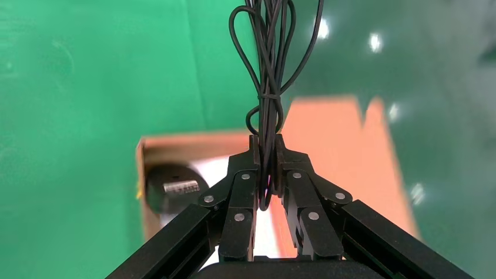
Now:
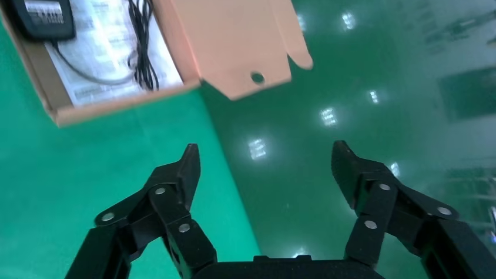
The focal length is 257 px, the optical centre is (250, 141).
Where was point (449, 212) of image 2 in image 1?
on the gripper
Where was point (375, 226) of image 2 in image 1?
on the gripper
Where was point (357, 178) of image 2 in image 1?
on the gripper
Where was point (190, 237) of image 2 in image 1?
on the gripper
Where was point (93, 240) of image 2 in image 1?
on the gripper
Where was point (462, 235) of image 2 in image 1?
on the gripper
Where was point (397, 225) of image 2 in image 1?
on the gripper
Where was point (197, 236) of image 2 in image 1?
on the gripper
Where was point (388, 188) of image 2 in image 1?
on the gripper
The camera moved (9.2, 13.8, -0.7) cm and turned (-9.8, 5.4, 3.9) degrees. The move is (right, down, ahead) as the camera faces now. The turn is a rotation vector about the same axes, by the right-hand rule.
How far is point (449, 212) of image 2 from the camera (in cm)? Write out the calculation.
In image 1: it moves with the camera, so can't triangulate
Depth: about 9.4 cm
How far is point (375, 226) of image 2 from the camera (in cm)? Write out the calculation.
In image 1: it moves with the camera, so can't triangulate
Depth: about 8.4 cm
